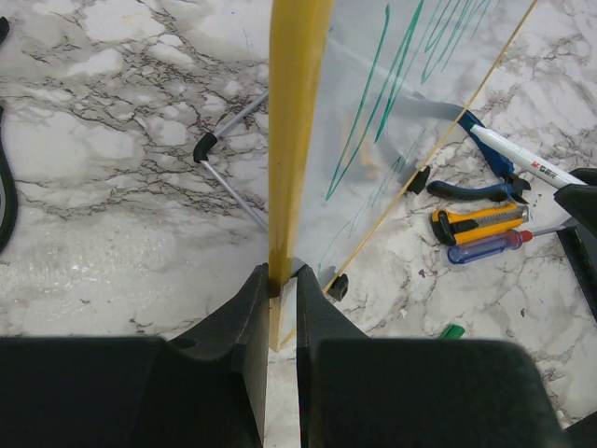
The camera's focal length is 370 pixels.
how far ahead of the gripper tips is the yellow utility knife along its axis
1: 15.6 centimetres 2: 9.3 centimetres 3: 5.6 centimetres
1

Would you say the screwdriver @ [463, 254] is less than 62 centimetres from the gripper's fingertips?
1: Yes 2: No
1

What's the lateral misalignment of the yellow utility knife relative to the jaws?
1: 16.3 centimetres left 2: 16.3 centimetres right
2

